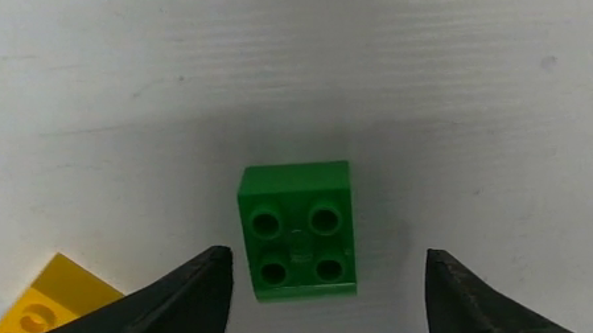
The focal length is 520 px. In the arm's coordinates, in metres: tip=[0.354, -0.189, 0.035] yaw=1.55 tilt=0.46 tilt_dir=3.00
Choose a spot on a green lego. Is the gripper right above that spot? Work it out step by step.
Green lego: at (295, 206)
Going straight down, the gripper lands at: (326, 260)
Offset right in the picture ~ -0.008 m
Offset up in the picture ~ 0.017 m
Picture right, in the arm's axes = (cos(yaw), sin(yaw)) = (cos(1.55), sin(1.55)) = (0.021, 1.000)
Picture up, in the arm's axes = (-sin(yaw), cos(yaw)) = (-1.000, 0.021)
Move = offset right * picture right + offset up * picture up = -0.008 * (0.021, 1.000) + 0.017 * (-1.000, 0.021) = (-0.017, -0.008) m
Target = tip + move = (0.354, -0.189) + (-0.017, -0.008) = (0.337, -0.197) m
Length of the move = sqrt((-0.017)**2 + (-0.008)**2) = 0.019 m
Lined up (within 0.02 m)? 0.019 < 0.02, so yes
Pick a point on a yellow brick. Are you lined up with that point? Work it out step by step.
Yellow brick: at (66, 292)
Going straight down, the gripper lands at: (326, 260)
Offset right in the picture ~ -0.083 m
Offset up in the picture ~ -0.016 m
Picture right, in the arm's axes = (cos(yaw), sin(yaw)) = (cos(1.55), sin(1.55)) = (0.021, 1.000)
Picture up, in the arm's axes = (-sin(yaw), cos(yaw)) = (-1.000, 0.021)
Move = offset right * picture right + offset up * picture up = -0.083 * (0.021, 1.000) + (-0.016) * (-1.000, 0.021) = (0.014, -0.083) m
Target = tip + move = (0.354, -0.189) + (0.014, -0.083) = (0.368, -0.272) m
Length of the move = sqrt(0.014**2 + (-0.083)**2) = 0.084 m
Lined up (within 0.02 m)? 0.084 >= 0.02, so no
